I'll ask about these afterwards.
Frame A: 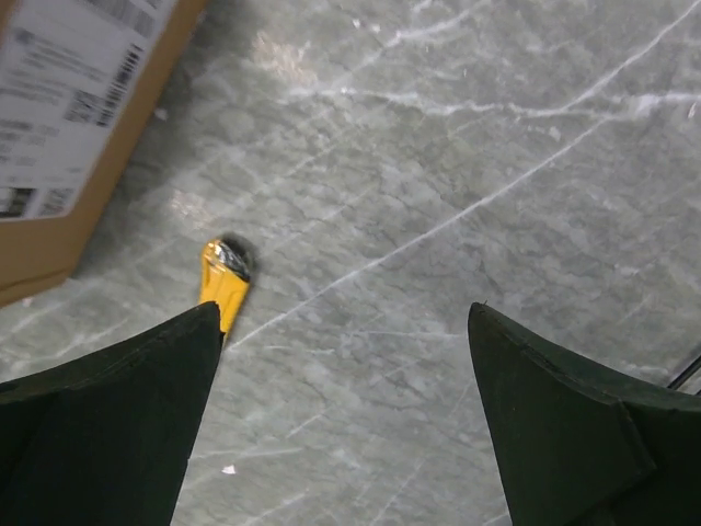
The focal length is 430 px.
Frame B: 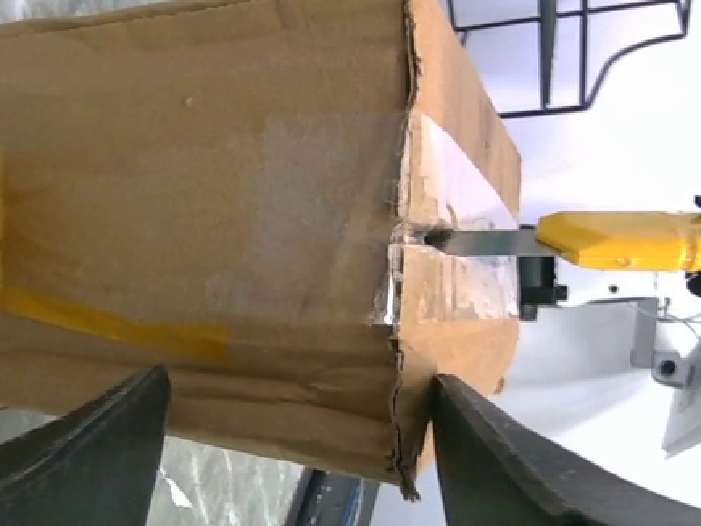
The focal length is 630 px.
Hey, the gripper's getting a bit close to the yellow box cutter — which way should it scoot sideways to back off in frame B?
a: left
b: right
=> a
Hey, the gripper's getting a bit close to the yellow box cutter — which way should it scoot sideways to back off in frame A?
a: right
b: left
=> a
